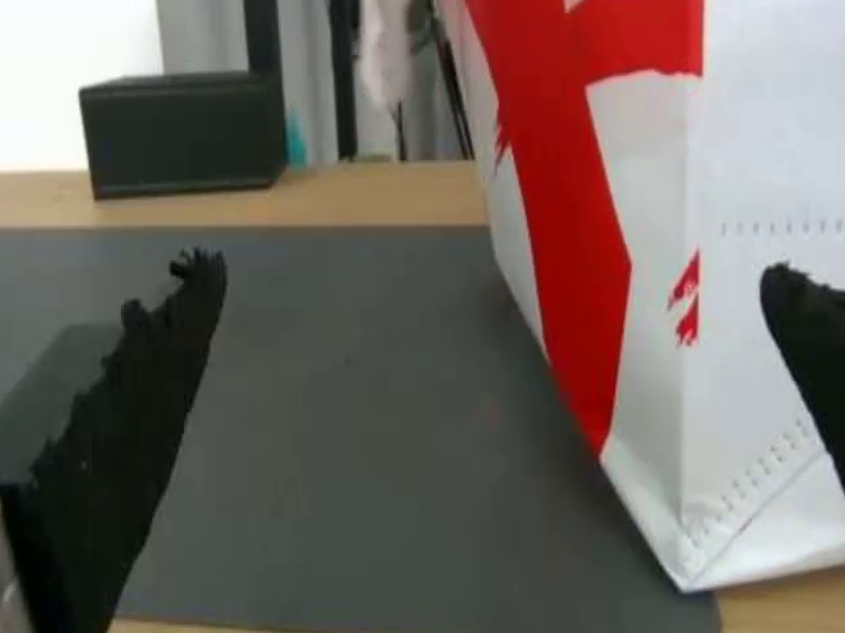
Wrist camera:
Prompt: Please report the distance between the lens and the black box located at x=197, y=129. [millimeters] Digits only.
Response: 709

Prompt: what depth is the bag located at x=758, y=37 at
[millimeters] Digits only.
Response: 194

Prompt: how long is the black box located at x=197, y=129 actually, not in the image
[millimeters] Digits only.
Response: 216

